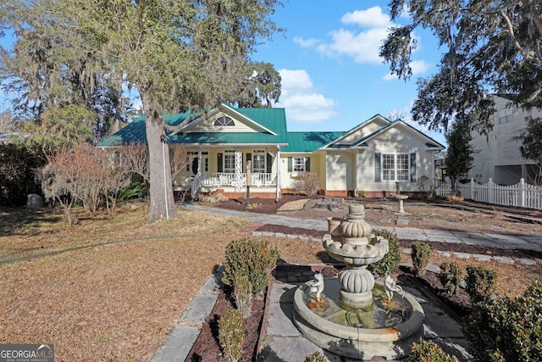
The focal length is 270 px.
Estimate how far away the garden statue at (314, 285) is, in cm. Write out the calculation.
Edge pixels: (318, 272), (318, 301)
True span ≈ 37.2 cm
Span in pixels = 301 − 272 = 29 px
Distance = focal length × true span ÷ span in pixels = 270 × 37.2 ÷ 29 = 346.3 cm
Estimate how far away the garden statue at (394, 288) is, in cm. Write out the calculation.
Edge pixels: (388, 274), (388, 303)
True span ≈ 37.0 cm
Span in pixels = 303 − 274 = 29 px
Distance = focal length × true span ÷ span in pixels = 270 × 37.0 ÷ 29 = 344.5 cm
